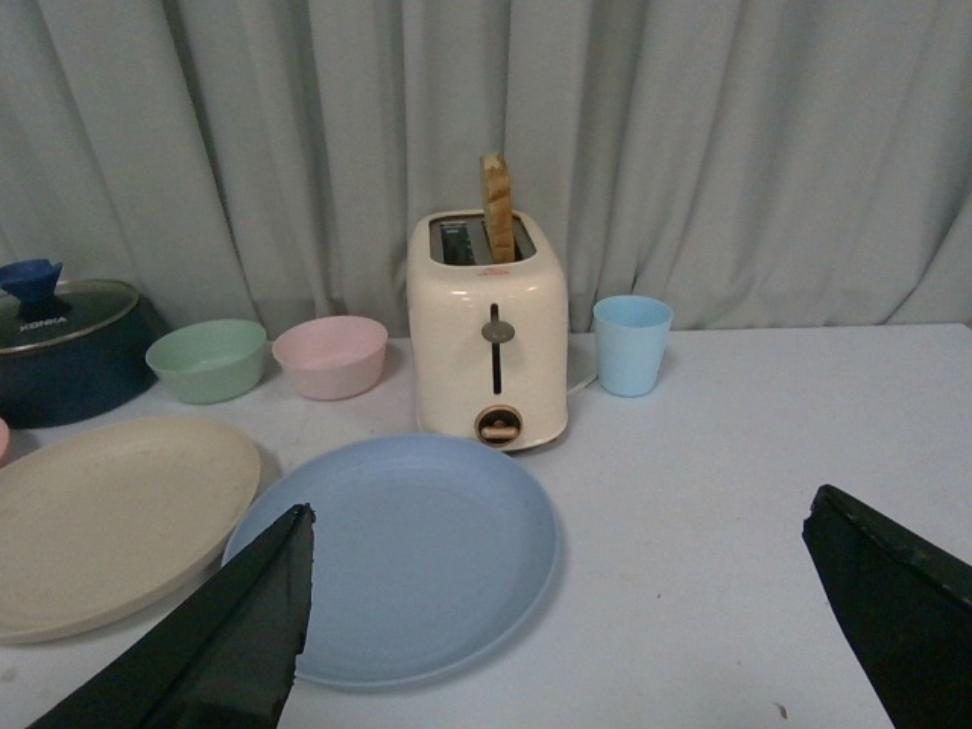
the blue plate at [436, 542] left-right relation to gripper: left
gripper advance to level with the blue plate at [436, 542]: 25 cm
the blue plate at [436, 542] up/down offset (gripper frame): down 26 cm
